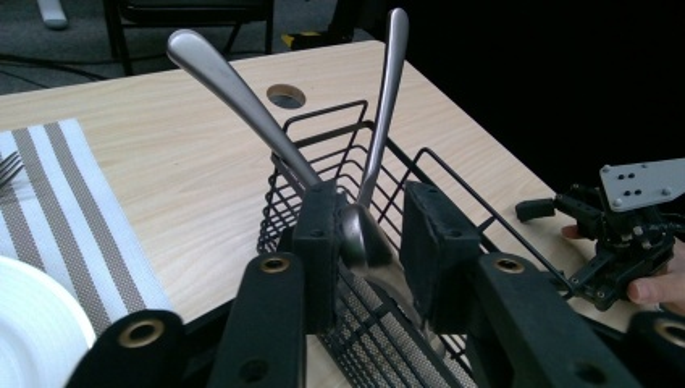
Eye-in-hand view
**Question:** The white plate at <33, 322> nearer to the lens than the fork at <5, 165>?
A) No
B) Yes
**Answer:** B)

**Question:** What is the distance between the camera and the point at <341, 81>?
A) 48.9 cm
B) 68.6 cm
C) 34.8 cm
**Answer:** A)

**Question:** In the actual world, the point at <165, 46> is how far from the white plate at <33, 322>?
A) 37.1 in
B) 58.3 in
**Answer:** B)

